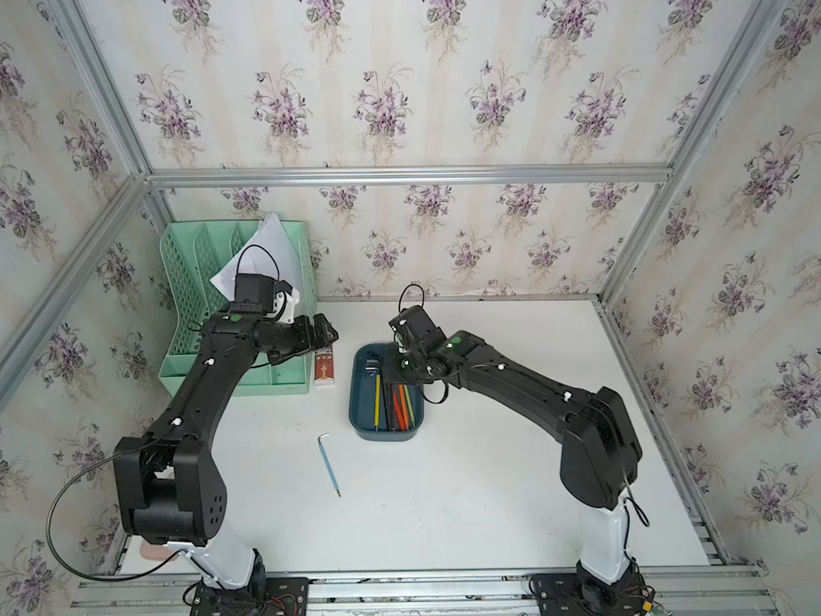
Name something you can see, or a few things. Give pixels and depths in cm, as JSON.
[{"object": "green mesh file organizer", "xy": [192, 252], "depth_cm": 97.5}, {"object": "blue hex key", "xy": [324, 458], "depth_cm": 92.4}, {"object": "aluminium front rail frame", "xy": [501, 604], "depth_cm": 74.5}, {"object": "white paper sheets", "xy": [268, 252], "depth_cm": 75.5}]
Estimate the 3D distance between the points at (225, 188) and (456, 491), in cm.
86.6
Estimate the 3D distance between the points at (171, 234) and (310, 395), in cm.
51.2
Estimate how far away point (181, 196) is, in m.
1.017
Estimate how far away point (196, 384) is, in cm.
51.8
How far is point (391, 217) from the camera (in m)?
1.092
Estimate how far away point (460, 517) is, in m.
0.844
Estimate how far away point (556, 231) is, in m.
1.129
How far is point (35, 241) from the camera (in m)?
0.689
